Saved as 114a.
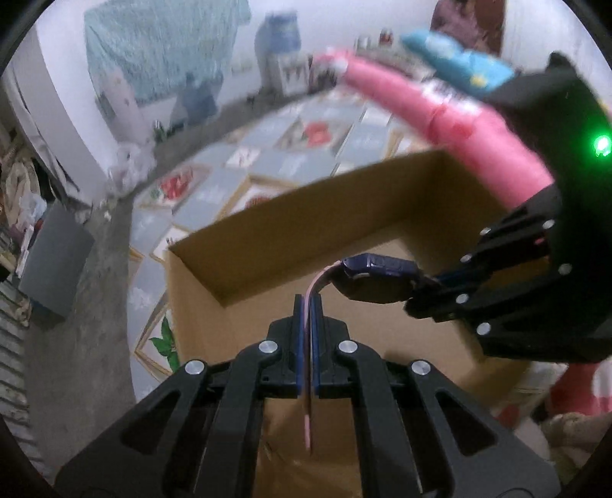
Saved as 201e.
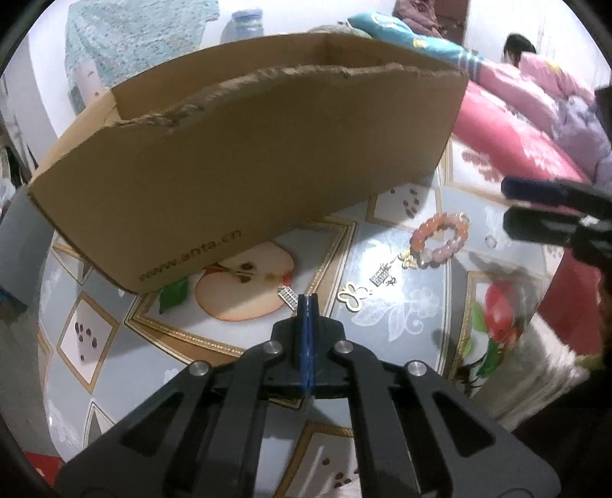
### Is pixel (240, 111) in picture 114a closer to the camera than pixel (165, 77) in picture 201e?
nope

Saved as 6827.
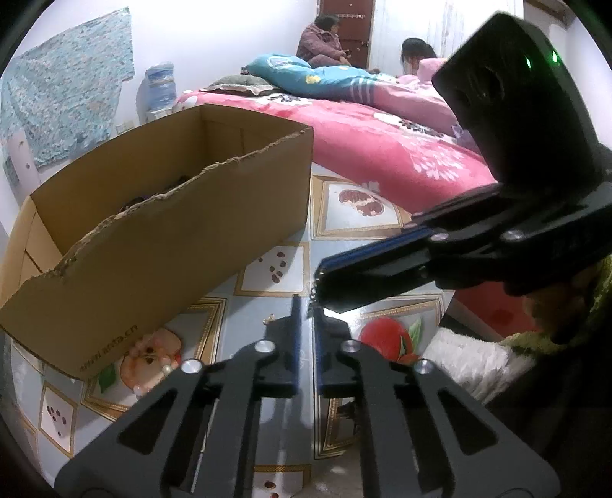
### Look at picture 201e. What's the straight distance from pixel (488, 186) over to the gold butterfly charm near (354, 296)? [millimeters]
214 mm

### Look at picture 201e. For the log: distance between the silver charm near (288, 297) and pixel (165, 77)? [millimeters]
279 mm

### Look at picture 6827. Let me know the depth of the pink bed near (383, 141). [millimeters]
389 mm

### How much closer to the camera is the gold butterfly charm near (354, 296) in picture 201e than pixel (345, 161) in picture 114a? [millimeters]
242 mm

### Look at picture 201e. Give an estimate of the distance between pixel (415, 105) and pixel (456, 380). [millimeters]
181 mm

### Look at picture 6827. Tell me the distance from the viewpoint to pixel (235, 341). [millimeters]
167 mm

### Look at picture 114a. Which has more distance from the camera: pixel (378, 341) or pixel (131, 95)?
pixel (131, 95)

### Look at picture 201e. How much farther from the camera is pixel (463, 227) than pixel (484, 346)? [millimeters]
50 mm

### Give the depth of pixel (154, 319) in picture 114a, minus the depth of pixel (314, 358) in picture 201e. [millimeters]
178 mm

